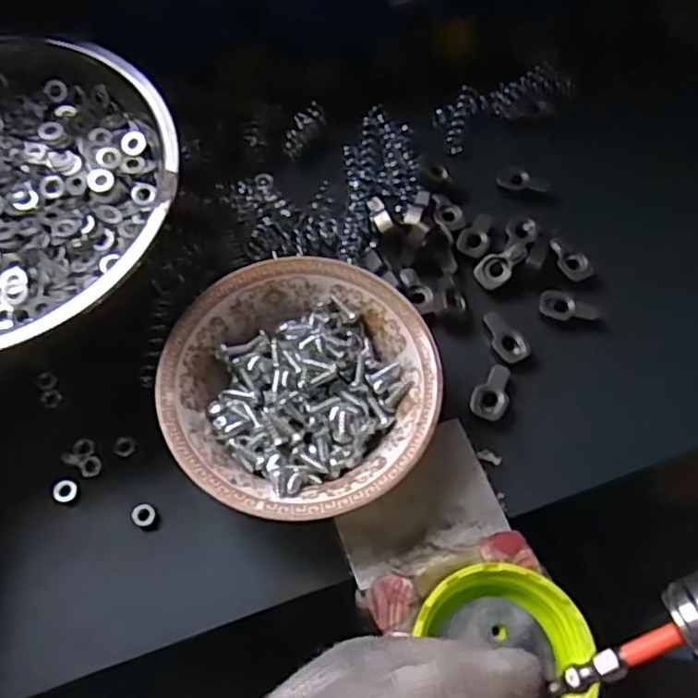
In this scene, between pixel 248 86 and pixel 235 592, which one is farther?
pixel 248 86

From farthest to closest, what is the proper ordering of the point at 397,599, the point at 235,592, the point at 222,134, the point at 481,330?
the point at 222,134 > the point at 481,330 > the point at 235,592 > the point at 397,599

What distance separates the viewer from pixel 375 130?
396 mm

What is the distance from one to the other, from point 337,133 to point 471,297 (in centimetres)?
13.2

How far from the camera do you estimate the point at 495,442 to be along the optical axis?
32.6 centimetres

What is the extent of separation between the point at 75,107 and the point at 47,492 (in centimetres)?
19.2

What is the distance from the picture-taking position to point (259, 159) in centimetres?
39.1

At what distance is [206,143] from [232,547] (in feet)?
0.746

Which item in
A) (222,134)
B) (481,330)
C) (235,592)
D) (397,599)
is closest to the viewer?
(397,599)

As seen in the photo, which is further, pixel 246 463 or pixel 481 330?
pixel 481 330

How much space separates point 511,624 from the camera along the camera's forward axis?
25.8 centimetres

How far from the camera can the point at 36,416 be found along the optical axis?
0.323 metres

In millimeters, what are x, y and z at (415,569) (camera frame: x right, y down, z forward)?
(27, 90, 274)

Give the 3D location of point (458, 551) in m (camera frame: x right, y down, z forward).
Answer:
(0.045, 0.084, 0.278)

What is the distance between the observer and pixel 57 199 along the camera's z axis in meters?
0.319

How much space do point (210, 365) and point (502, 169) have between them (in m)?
0.207

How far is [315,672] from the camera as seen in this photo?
0.570 ft

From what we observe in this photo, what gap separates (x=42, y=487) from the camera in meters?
0.307

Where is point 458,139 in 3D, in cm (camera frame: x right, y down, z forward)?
(6.5, -12.5, 39.9)

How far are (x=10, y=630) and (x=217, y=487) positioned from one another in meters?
0.112

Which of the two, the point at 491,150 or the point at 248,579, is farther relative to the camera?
the point at 491,150

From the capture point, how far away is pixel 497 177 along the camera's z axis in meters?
0.387

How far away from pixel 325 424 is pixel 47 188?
0.175 meters
